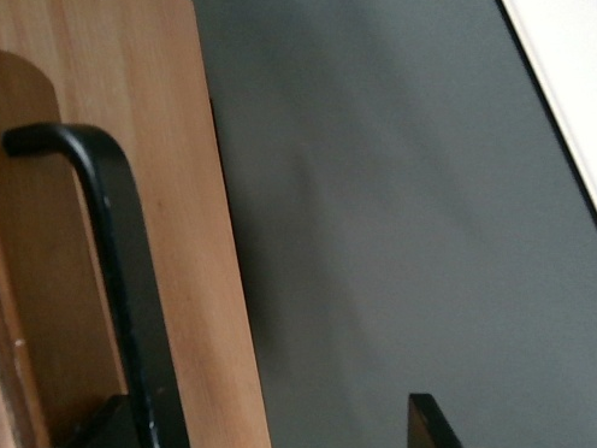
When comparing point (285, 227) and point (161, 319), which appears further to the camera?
point (285, 227)

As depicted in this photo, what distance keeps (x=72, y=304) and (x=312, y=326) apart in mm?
298

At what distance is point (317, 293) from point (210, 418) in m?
0.215

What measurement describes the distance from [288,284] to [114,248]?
30.5cm

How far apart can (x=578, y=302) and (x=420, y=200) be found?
13.1 cm

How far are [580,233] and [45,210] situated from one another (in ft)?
1.064

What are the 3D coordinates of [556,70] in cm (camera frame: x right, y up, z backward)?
(16.8, 10.0, -30.4)

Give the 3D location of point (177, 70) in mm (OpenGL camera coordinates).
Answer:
(-54, 68, -209)

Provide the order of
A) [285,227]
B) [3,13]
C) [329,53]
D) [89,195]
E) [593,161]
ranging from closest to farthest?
[89,195] → [3,13] → [593,161] → [329,53] → [285,227]

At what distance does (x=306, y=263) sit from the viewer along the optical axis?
1.309ft

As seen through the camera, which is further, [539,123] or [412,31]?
[412,31]

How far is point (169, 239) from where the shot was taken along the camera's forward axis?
0.616 feet

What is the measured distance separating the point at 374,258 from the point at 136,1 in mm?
253

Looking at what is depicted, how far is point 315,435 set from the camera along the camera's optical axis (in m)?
0.427

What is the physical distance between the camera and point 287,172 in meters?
0.391

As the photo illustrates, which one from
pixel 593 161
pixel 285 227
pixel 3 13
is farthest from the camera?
pixel 285 227

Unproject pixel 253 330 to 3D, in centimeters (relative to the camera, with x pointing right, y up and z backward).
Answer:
(-4.3, -10.1, -43.4)

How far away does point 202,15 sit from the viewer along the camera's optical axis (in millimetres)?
396

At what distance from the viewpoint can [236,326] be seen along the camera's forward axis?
0.223m

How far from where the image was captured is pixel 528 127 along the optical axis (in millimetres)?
317

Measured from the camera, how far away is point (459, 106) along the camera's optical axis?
33.2 centimetres

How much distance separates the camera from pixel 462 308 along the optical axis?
0.354 meters
